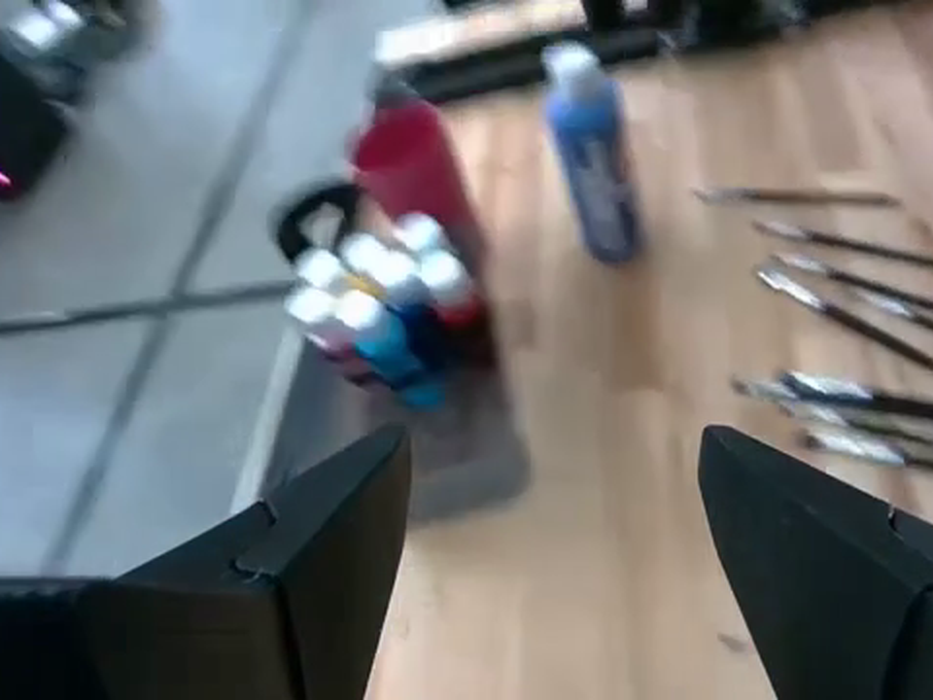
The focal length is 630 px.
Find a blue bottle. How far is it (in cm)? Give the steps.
Location: (584, 100)
Edge pixels: (560, 157), (624, 148)
Size in the image = sqrt((624 - 560)**2 + (157 - 148)**2) = 65 px
Physical size ~ 4.2 cm
Depth = focal length * physical size / size in the image = 630 * 4.2 / 65 = 40.7 cm
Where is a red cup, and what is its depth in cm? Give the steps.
Location: (407, 172)
Edge pixels: (380, 205), (462, 179)
Size in the image = sqrt((462 - 380)**2 + (205 - 179)**2) = 86 px
Physical size ~ 6.3 cm
Depth = focal length * physical size / size in the image = 630 * 6.3 / 86 = 46.2 cm
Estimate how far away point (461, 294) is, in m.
0.41
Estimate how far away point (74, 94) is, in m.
3.33
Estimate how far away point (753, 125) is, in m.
0.54
